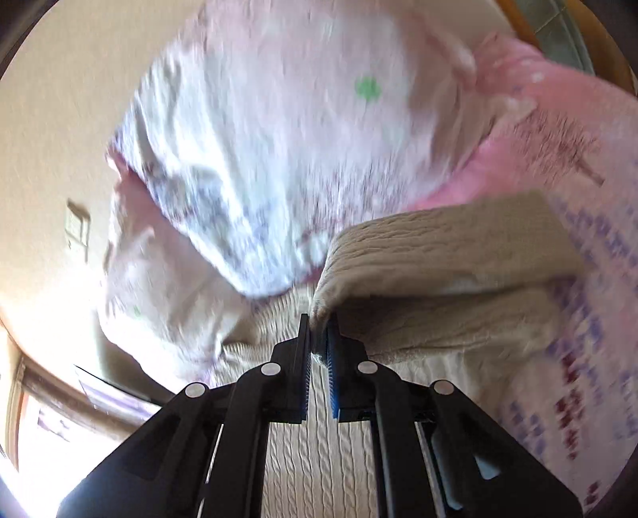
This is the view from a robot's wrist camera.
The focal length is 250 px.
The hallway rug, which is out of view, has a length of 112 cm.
Need depth of the spot at (x=439, y=255) from the camera. (Unit: m) Answer: 0.108
please estimate depth for point (x=318, y=469)
(Unit: m) Answer: 0.169
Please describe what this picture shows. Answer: A black two-fingered gripper is positioned at a beige cable-knit fabric lying on a bed with pink and white floral bedding and pillows.
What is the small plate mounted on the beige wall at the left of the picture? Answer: A light switch
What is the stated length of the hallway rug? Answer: 112 cm
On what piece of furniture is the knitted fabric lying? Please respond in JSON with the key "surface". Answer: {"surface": "bed"}
camera to point (x=393, y=59) distance pls
(Unit: m) Answer: 0.143
